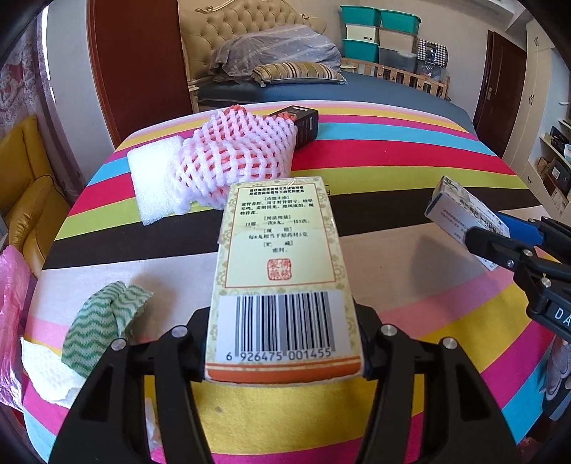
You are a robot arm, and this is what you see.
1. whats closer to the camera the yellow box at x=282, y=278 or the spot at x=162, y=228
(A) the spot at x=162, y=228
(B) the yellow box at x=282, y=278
B
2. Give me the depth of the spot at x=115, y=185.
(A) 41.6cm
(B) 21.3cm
B
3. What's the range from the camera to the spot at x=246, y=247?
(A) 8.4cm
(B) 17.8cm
A
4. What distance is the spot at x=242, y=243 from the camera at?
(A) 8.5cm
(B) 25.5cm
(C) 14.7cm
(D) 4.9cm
A
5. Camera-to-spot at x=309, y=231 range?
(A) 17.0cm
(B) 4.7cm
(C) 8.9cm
C
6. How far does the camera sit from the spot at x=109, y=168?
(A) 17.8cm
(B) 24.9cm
B
